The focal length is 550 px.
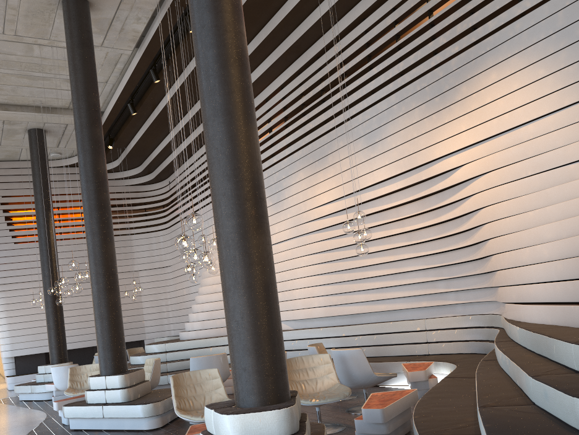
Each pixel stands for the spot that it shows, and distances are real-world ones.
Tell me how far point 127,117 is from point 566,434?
11.8 m

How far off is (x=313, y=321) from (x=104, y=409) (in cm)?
390

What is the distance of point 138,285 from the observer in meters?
15.4

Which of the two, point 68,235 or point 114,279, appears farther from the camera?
point 68,235

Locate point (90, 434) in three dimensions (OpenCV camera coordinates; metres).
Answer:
(-2.58, 2.81, 6.77)

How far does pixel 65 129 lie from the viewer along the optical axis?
41.8ft

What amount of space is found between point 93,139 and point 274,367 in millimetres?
5337

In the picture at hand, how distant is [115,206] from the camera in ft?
66.0

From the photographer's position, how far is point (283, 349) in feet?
11.8

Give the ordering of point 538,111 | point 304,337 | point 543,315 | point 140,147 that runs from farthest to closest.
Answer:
point 140,147 → point 304,337 → point 538,111 → point 543,315

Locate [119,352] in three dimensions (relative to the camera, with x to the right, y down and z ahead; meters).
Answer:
(-2.30, 1.82, 7.20)

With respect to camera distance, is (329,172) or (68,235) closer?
(329,172)

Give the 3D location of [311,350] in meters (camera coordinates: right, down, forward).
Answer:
(0.30, 1.80, 7.29)

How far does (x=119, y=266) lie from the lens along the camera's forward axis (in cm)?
1532

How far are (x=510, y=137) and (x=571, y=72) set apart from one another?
0.83 metres

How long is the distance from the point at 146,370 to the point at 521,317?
6026 mm

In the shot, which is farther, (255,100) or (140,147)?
(140,147)

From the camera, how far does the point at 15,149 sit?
13.9m

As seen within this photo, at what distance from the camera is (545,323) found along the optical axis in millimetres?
4580

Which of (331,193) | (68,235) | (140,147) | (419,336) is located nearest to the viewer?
(419,336)

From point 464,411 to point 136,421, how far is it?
4.30 m

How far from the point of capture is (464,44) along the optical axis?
21.1ft

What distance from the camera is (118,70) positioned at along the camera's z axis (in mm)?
10591
